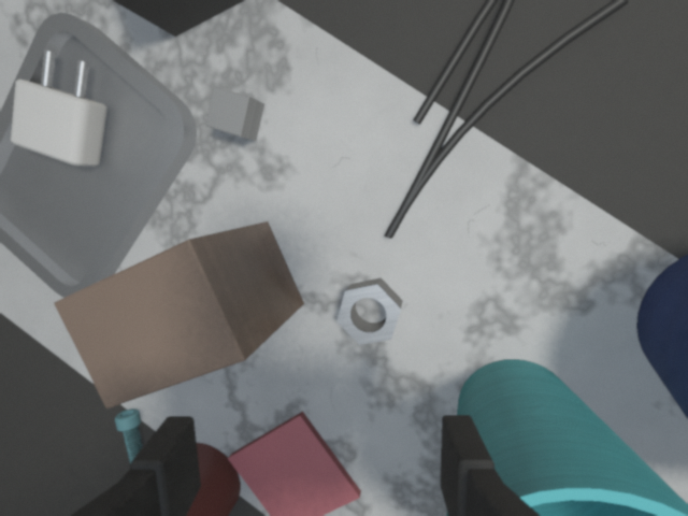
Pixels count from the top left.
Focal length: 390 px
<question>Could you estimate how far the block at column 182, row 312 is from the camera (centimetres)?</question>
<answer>About 13.2 centimetres.</answer>
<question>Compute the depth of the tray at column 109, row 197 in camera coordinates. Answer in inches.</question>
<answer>About 8.0 inches.</answer>
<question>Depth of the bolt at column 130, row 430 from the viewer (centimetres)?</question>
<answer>About 22.2 centimetres.</answer>
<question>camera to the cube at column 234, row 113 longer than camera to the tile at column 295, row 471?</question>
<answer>No.</answer>
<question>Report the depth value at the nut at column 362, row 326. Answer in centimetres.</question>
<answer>About 18.2 centimetres.</answer>
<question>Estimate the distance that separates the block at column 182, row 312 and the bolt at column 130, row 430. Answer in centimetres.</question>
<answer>About 13.7 centimetres.</answer>
